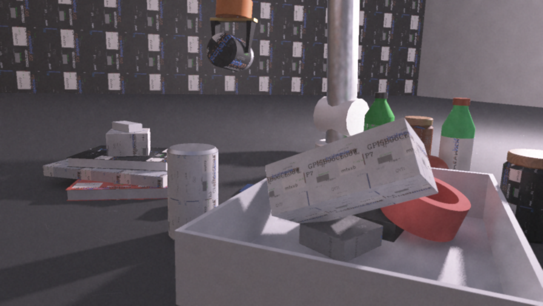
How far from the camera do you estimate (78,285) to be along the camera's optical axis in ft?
1.359

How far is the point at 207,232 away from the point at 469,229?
1.303ft

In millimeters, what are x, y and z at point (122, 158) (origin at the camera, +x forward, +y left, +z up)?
(741, 275, -11)

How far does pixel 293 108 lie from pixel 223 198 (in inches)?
74.60

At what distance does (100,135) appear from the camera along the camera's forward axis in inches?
52.92

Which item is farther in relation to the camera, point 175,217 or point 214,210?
point 175,217

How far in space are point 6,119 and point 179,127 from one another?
0.759 metres

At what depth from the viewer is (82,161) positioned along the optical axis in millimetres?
740

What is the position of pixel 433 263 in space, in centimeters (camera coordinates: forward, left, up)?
(47.5, -19.2, -13.1)

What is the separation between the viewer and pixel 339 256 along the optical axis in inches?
18.58

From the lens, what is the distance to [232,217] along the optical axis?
0.463 m

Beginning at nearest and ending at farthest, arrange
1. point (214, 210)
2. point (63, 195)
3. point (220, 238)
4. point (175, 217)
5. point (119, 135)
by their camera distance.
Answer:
1. point (220, 238)
2. point (214, 210)
3. point (175, 217)
4. point (63, 195)
5. point (119, 135)

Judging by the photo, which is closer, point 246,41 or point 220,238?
point 220,238

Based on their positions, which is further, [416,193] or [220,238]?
[416,193]

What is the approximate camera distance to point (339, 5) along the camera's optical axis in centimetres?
98.8

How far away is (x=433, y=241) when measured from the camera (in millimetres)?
538

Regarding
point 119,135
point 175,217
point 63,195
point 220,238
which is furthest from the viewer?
point 119,135

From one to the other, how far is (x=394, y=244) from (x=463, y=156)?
0.323 meters

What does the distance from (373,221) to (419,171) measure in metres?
0.172

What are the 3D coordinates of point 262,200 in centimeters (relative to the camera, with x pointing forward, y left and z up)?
(54.0, 1.3, -6.3)

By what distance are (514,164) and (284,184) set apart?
334 mm

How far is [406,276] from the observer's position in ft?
0.972

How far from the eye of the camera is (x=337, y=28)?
100.3cm
